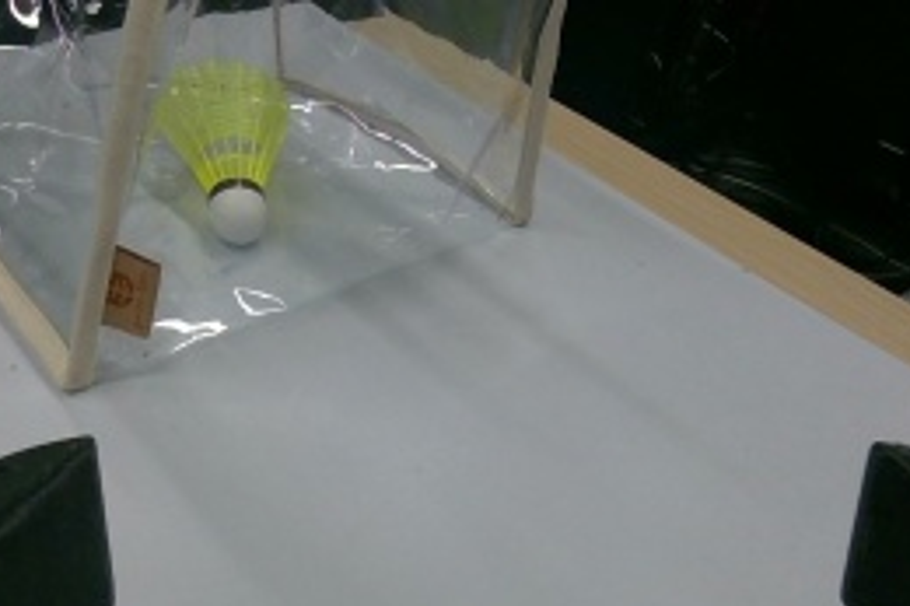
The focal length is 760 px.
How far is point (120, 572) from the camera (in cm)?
23.9
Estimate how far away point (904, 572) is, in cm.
8.1
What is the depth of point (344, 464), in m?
0.280
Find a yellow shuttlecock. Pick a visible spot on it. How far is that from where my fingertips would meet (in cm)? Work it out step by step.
Where the fingertips would meet: pixel (471, 463), depth ≈ 11.2 cm
Yellow shuttlecock: pixel (218, 117), depth ≈ 36.4 cm
Ahead = object depth − fingertip depth = 36.4 − 11.2 = 25.2 cm
Right of the fingertips ≈ -10.1 cm
Down from the fingertips ≈ -15.1 cm
Distance = √(ahead² + right² + down²) = √(25.2² + (-10.1)² + (-15.1)²) = 31.1 cm
